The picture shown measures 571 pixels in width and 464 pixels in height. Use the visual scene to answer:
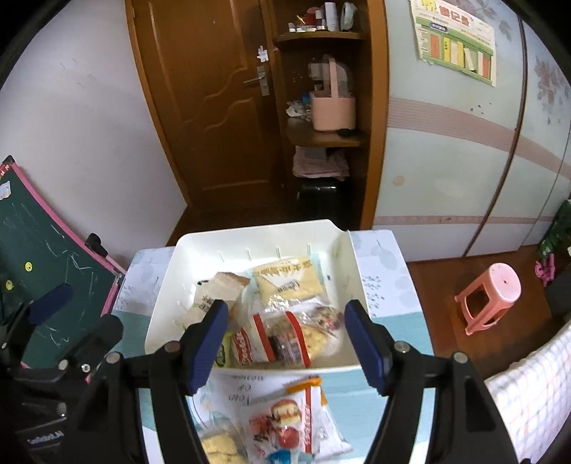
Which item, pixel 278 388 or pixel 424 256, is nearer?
pixel 278 388

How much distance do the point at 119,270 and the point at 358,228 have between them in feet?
3.334

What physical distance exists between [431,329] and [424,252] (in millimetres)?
440

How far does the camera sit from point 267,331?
0.283 metres

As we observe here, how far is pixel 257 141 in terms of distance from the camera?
1.280 metres

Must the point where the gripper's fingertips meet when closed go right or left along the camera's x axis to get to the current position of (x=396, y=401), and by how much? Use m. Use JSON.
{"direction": "right", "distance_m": 0.033}

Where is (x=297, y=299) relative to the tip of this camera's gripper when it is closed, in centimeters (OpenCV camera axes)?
(1.6, 4.7, 20.2)

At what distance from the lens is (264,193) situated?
1.584 m

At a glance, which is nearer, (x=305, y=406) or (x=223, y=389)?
(x=305, y=406)

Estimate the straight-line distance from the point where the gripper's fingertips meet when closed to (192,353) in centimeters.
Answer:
6.9

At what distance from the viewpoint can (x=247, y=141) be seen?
128.3 centimetres

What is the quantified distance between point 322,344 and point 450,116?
848mm

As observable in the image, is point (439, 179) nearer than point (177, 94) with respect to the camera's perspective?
Yes

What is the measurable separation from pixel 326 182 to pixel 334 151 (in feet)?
0.706

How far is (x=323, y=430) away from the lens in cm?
20.6

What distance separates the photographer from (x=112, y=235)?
878mm

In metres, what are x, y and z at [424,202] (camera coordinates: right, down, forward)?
(0.618, -0.193, 0.821)

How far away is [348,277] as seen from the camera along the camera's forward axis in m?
0.341

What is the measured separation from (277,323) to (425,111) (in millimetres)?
788

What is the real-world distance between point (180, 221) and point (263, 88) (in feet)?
3.676

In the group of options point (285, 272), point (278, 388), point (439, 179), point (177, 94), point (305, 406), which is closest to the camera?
point (305, 406)

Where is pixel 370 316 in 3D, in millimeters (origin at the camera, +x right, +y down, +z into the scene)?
(140, 117, 329)

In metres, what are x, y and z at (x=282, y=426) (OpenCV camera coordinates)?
(-0.005, 0.212, 0.192)

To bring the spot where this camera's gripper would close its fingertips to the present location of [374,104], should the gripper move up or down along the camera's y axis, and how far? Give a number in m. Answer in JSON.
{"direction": "up", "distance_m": 0.475}

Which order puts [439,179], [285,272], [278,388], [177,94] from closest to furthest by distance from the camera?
[278,388], [285,272], [439,179], [177,94]

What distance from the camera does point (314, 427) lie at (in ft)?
0.695

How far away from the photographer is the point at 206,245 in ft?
1.327
